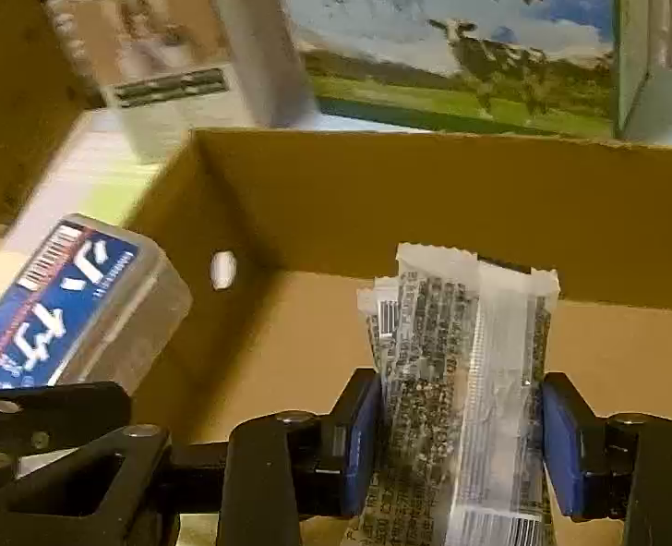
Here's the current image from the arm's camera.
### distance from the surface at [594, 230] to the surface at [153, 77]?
15.2 inches.

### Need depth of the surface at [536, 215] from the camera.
14.4 inches.

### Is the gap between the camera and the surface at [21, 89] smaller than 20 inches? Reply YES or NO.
NO.

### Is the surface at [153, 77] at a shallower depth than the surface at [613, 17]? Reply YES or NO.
NO.

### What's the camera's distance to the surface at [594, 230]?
14.1 inches.

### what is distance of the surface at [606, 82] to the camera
17.2 inches.

